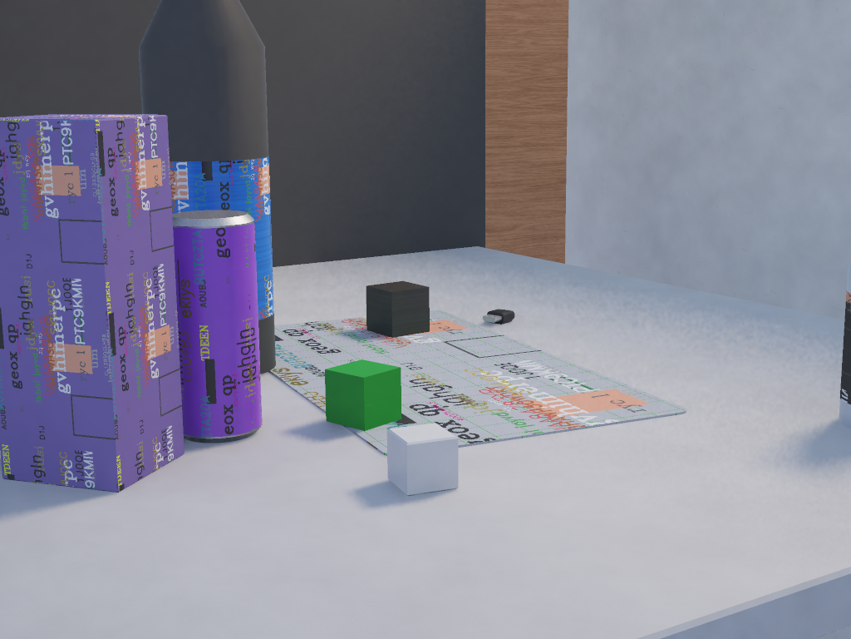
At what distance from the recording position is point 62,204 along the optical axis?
0.618 m

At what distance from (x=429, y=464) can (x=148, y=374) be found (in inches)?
6.37

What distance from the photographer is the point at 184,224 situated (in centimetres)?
69.9

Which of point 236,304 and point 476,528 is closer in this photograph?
point 476,528

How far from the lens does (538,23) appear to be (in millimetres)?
3249

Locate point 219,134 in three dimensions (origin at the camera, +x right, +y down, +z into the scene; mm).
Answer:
(-141, -127, 834)

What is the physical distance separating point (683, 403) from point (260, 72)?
369 mm

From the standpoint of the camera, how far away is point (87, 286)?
62.2 cm

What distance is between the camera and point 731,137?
135.7 cm

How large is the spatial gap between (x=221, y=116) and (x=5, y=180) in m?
0.230

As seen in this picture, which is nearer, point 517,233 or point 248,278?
point 248,278

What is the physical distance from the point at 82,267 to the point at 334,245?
0.799 m

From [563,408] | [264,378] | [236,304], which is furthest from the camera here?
[264,378]

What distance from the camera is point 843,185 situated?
48.75 inches

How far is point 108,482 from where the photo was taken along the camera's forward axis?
2.106 ft

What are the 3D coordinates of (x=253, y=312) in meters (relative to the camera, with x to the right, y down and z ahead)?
(-0.102, -0.004, 0.725)

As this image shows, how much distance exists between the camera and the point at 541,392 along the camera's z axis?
2.717 feet

